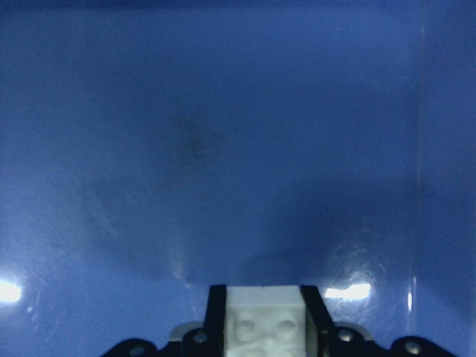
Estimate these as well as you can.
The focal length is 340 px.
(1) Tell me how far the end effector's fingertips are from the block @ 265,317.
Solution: 1.9 centimeters.
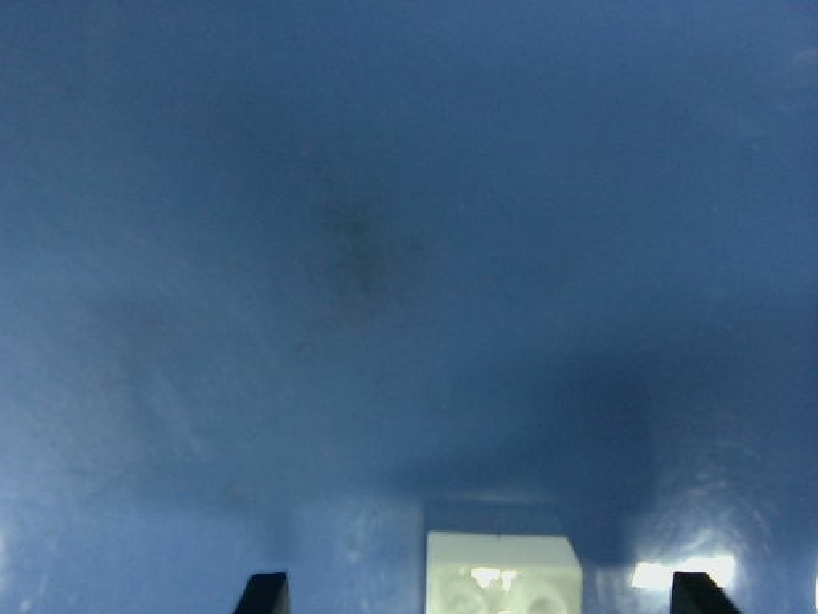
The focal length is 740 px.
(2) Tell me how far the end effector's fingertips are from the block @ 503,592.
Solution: 0.7 centimeters.
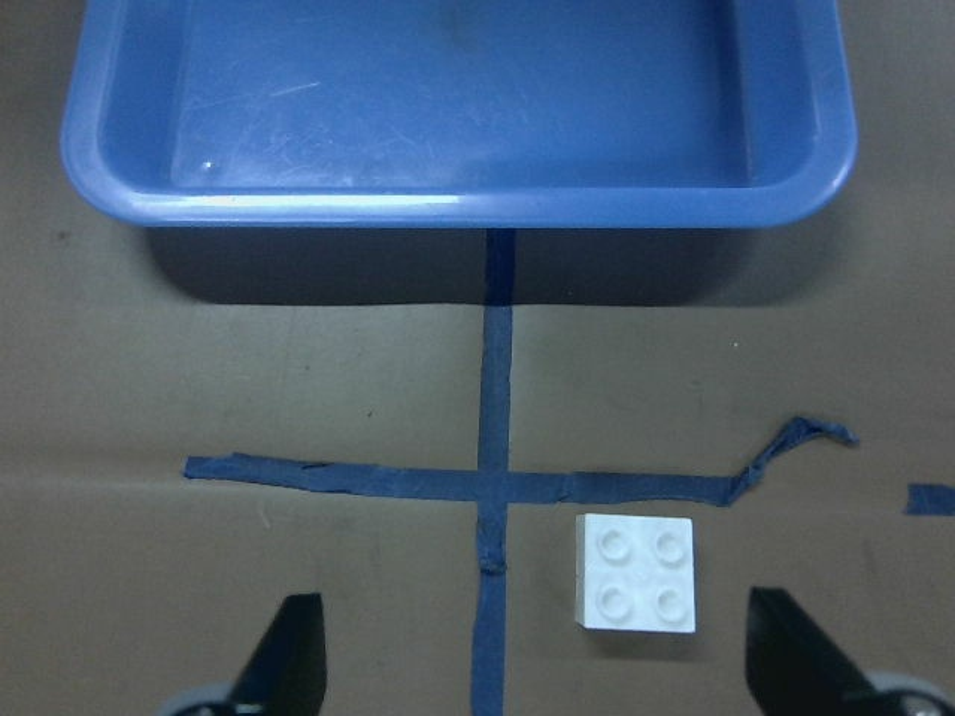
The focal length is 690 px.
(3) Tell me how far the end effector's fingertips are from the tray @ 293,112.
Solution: 20.6 centimeters.
